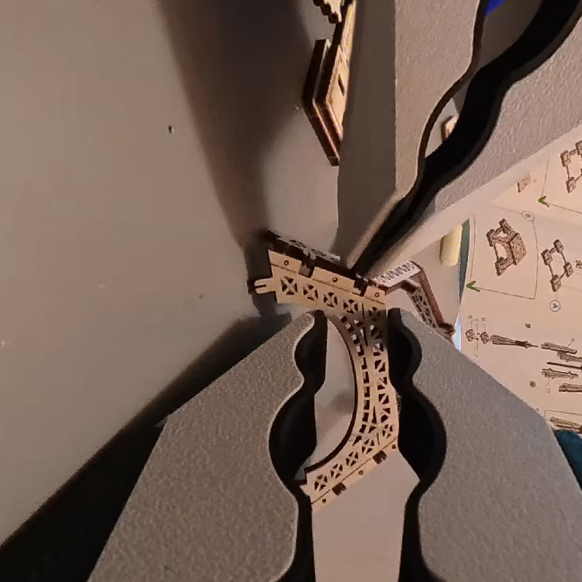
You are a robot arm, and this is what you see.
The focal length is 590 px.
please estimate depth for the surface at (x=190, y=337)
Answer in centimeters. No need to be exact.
12 centimeters
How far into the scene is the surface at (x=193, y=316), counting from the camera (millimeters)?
117 millimeters
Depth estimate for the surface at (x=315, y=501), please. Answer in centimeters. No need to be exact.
14 centimeters
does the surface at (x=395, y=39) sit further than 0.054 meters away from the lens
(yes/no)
yes
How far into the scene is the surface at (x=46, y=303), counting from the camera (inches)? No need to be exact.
3 inches
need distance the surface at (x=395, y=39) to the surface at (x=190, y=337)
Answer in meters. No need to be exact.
0.07 meters
